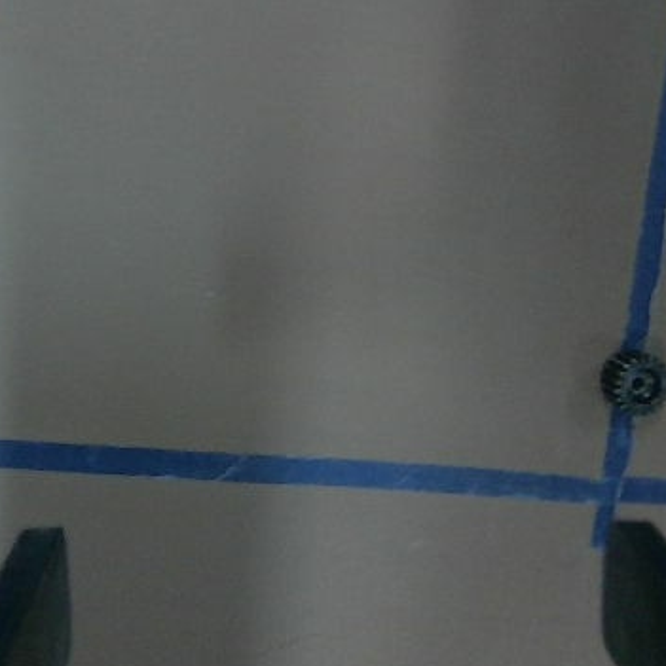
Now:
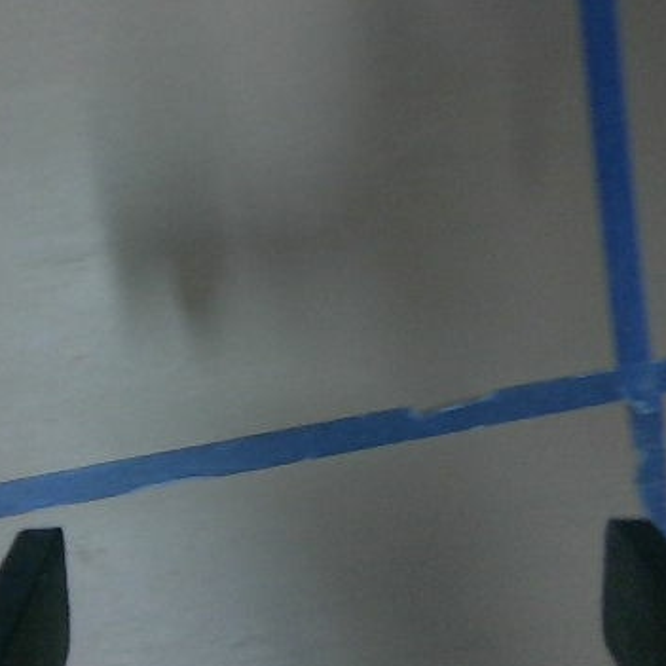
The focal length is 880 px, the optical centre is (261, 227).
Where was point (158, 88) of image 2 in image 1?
out of view
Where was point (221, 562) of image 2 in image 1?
out of view
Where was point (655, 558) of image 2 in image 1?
on the gripper
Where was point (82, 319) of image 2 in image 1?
out of view
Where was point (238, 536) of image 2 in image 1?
out of view
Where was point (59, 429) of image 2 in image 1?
out of view
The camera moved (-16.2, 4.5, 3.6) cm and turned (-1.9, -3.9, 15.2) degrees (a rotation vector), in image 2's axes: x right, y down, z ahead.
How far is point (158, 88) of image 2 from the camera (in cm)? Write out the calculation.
In image 1: out of view, so can't triangulate
Depth ≈ 24.0 cm
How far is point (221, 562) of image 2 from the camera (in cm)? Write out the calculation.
In image 1: out of view, so can't triangulate
Depth ≈ 25.5 cm
